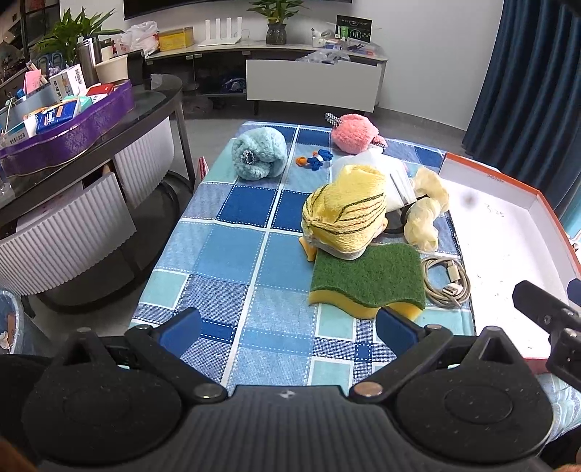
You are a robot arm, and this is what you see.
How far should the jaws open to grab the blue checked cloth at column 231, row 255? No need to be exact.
About 57 millimeters.
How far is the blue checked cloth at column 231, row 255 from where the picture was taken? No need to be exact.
About 265 millimeters.
